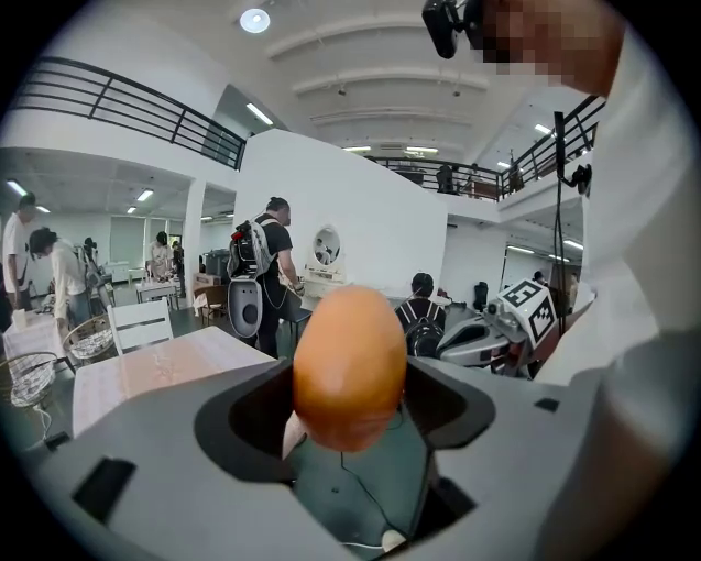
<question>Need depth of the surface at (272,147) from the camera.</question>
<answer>Its depth is about 263.4 cm.</answer>
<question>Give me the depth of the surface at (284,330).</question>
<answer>Somewhere near 227.2 cm.</answer>
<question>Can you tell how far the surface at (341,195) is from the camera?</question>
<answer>It's 244.5 cm away.</answer>
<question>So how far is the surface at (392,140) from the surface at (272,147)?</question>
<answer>That's roughly 546.7 cm.</answer>
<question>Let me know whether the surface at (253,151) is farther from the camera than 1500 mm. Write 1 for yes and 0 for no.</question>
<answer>1</answer>
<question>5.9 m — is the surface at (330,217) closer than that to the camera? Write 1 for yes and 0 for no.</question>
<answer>1</answer>
